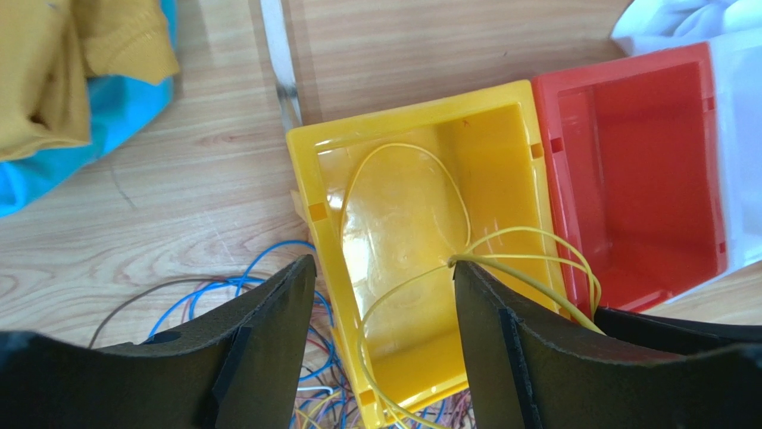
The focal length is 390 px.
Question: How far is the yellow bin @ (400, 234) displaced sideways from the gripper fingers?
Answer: Right by 0.01m.

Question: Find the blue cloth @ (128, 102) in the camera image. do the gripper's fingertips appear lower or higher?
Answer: Lower.

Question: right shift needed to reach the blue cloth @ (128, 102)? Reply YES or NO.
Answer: NO.

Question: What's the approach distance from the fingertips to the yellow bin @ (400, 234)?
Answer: ~0.08m.

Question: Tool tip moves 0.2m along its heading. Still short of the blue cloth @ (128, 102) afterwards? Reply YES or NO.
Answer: NO.

